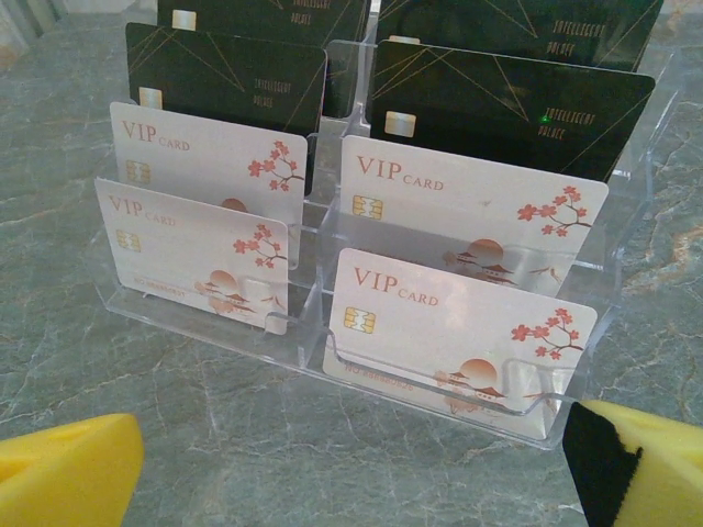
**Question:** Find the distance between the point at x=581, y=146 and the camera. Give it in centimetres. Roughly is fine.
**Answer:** 14 cm

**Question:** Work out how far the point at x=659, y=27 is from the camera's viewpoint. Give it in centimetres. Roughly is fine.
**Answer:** 36 cm

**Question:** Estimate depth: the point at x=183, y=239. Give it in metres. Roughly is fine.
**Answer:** 0.17 m

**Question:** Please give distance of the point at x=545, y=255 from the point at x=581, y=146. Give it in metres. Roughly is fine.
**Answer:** 0.04 m

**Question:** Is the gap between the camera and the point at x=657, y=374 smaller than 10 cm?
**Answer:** no

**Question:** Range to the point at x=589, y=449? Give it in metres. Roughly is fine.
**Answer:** 0.09 m

